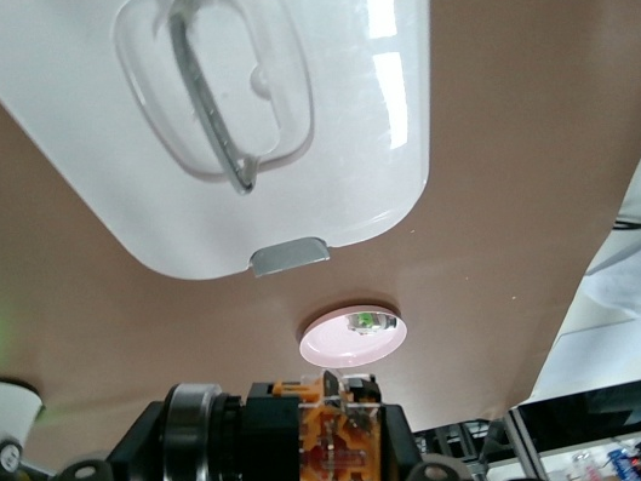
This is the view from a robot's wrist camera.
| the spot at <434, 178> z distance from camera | 0.565 m |
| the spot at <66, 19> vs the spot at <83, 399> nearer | The spot at <66, 19> |
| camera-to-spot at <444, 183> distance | 0.575 m |
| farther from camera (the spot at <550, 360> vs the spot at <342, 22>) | The spot at <550, 360> |
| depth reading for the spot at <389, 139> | 0.315 m |
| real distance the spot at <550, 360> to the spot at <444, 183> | 0.710 m |
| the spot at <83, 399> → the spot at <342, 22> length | 0.831 m |
